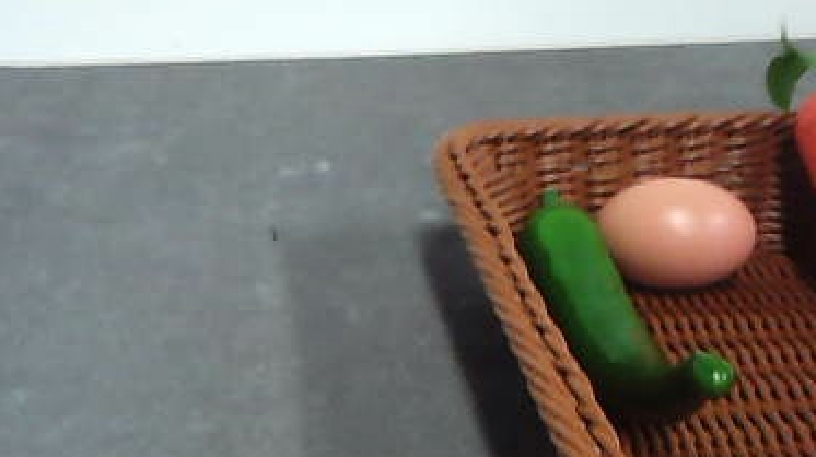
Given the location of the green pepper at column 607, row 300, what camera-frame translation (left/right, up/down, forward/back) would bring the egg at column 674, row 232 to it? -> 0.036 metres to the left, 0.028 metres down and 0.037 metres back
Is the egg too wide for the robot's fingers, which open to 0.04 metres? -> yep
